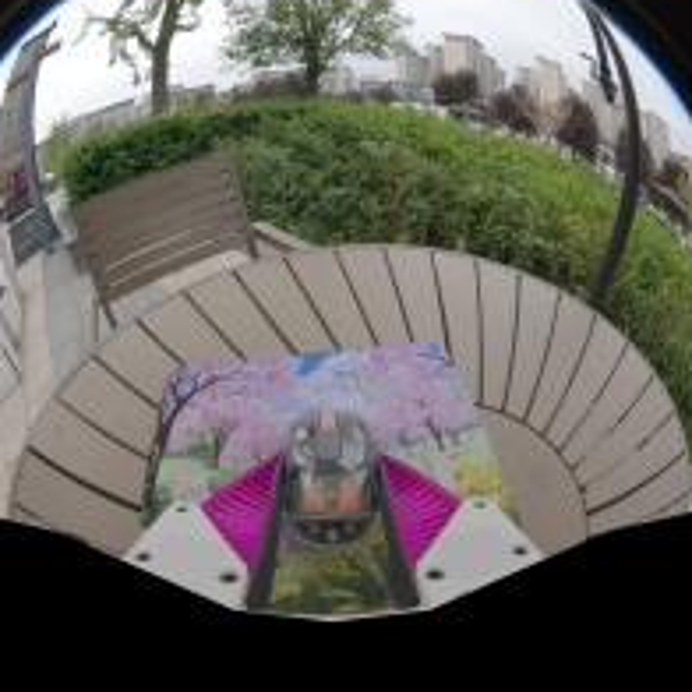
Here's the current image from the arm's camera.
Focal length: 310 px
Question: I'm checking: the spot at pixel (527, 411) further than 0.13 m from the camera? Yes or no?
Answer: Yes

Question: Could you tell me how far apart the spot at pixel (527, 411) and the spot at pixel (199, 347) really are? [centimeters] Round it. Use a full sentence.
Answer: The straight-line distance between the spot at pixel (527, 411) and the spot at pixel (199, 347) is 33 cm.

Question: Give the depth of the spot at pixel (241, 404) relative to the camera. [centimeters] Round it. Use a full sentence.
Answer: Along the camera's viewing axis, the spot at pixel (241, 404) is 25 cm out.

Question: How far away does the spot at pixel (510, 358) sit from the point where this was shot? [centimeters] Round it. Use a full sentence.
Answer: The spot at pixel (510, 358) appears at a camera distance of 30 cm.

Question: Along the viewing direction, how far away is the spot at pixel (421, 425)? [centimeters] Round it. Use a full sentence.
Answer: In camera coordinates, the spot at pixel (421, 425) has a depth of 24 cm.

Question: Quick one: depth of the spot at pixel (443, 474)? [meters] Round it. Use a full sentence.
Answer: The range from the camera to the spot at pixel (443, 474) is 0.21 m.

